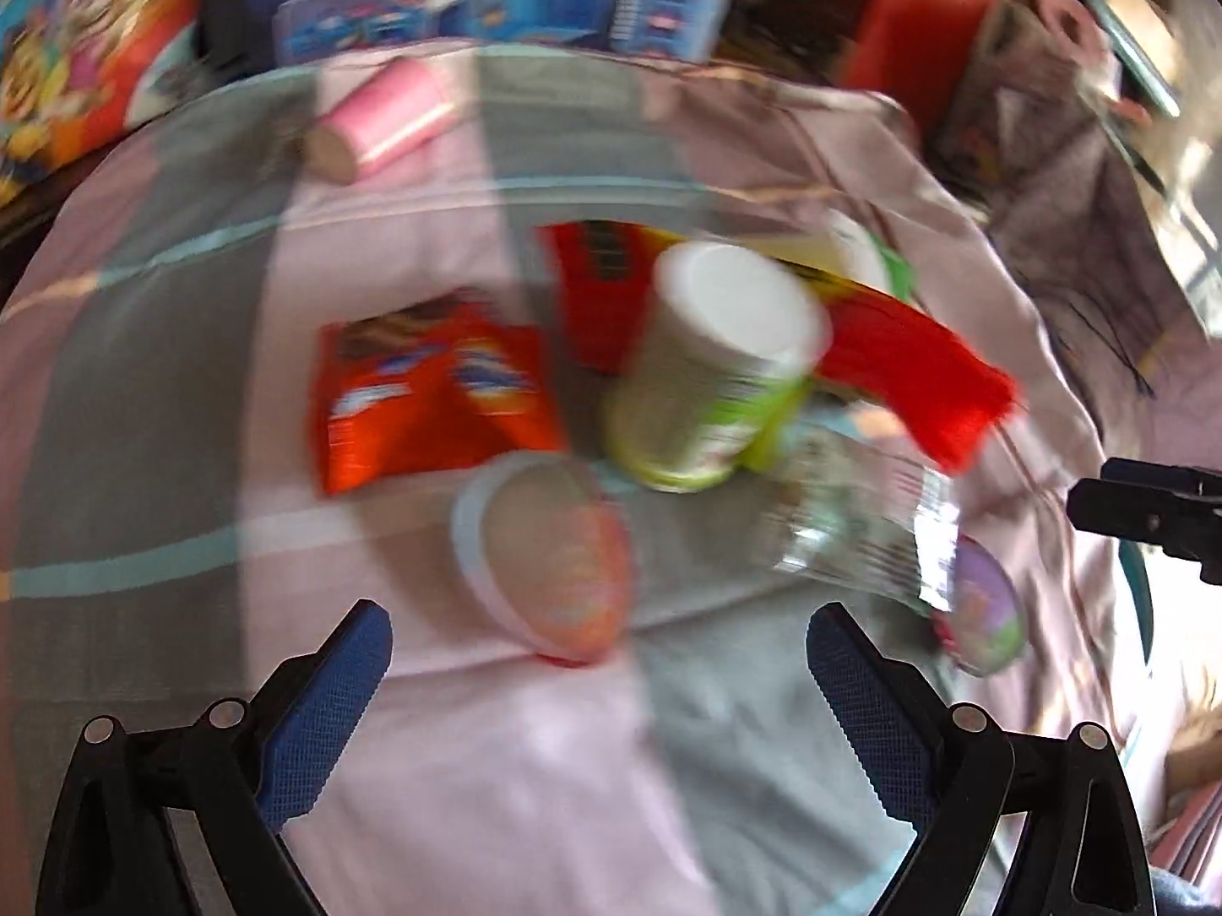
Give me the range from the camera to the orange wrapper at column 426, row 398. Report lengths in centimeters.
16.9 cm.
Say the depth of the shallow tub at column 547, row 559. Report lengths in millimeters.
162 mm.
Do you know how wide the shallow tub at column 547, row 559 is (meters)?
0.057 m.
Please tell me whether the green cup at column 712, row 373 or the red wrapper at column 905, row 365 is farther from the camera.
The red wrapper.
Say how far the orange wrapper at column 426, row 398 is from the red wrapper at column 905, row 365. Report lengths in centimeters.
17.9 cm.
